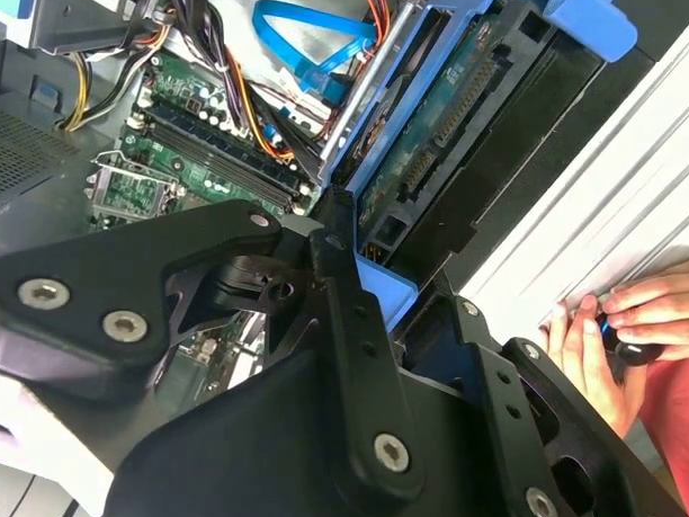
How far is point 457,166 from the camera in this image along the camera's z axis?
121mm

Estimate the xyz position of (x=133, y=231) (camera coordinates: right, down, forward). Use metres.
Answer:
(-0.041, -0.005, 0.087)

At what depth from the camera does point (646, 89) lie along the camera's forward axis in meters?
0.357

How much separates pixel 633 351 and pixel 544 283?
10.3 cm

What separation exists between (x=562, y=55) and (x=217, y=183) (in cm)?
33.6

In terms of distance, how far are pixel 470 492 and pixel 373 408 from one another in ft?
0.072

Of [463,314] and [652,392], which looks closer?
[463,314]

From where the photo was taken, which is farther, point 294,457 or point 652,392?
point 652,392

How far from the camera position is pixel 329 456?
6.7 cm

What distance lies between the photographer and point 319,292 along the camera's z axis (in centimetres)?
9.8

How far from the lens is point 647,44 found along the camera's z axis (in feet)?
0.612

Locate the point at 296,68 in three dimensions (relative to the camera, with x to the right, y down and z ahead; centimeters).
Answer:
(-2.0, -8.1, 18.9)

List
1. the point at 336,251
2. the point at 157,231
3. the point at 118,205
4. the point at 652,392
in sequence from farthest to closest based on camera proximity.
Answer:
the point at 652,392 → the point at 118,205 → the point at 336,251 → the point at 157,231

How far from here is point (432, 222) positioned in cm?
12.9

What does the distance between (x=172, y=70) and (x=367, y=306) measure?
33.5 cm

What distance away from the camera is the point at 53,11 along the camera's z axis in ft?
0.716

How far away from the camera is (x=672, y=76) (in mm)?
350

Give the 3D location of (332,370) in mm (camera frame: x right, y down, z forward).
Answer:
(-2, 19, 77)

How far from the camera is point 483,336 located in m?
0.119

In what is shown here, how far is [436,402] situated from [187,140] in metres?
0.343

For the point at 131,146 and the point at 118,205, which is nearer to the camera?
the point at 131,146

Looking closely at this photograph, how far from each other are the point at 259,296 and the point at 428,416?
5.0 centimetres

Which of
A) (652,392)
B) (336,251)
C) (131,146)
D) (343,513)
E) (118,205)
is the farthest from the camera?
(652,392)
